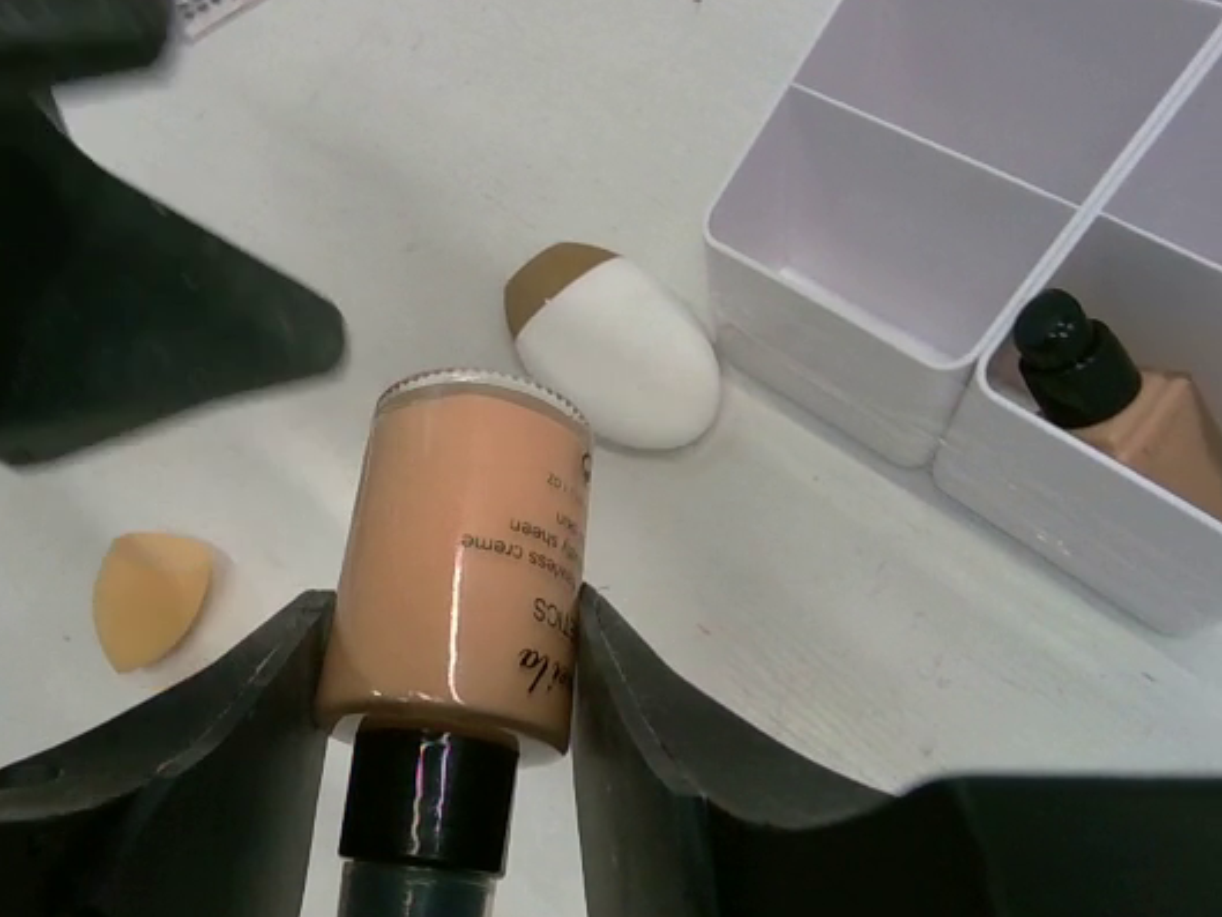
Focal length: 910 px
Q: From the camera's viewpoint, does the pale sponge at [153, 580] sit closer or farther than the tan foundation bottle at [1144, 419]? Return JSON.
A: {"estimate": "farther"}
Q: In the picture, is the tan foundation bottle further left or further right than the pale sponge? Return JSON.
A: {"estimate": "right"}
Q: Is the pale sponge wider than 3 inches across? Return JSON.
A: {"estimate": false}
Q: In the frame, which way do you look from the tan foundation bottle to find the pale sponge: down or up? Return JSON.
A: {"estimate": "down"}
